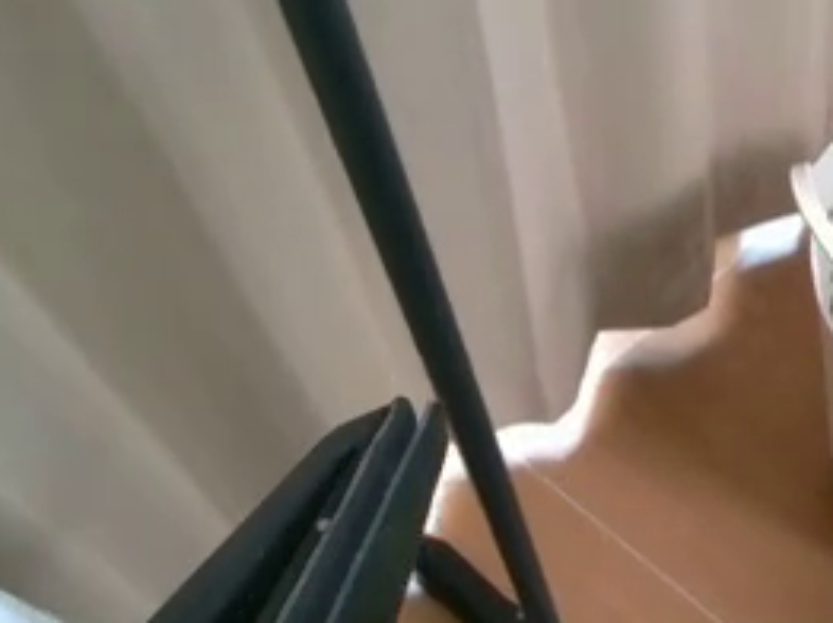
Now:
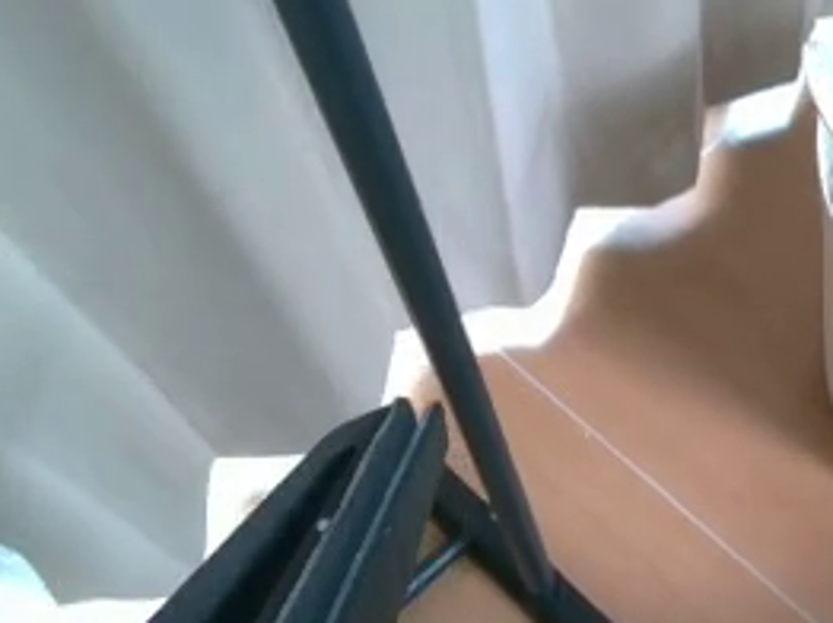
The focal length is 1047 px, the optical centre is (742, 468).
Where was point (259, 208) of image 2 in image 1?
[307, 328]
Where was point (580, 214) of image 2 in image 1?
[601, 337]
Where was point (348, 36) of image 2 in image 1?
[390, 159]
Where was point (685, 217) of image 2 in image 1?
[699, 338]
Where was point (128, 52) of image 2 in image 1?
[200, 192]
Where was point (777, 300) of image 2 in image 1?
[787, 409]
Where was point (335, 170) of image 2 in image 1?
[376, 297]
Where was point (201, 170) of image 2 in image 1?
[258, 293]
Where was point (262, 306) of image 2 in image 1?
[308, 418]
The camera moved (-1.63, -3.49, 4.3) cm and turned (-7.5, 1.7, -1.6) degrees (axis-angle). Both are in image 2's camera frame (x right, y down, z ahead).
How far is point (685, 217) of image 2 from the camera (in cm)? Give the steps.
In image 1: (699, 338)
Lens distortion: small
With the camera's turn undone = (699, 338) rotated by (7.5, -1.7, 1.6) degrees = (672, 194)
Disparity in y = 194 - 217 = -23 px
Pixels from centre = 194 - 468 = -274 px
Depth = (focal length * move down - pixels from centre * move ahead) / disparity = (1047 * (-3.49) - (-274) * 4.3) / (-23) = (-3654.03 - (-1178.2)) / (-23) = -2475.83 / (-23) = 107.6 cm
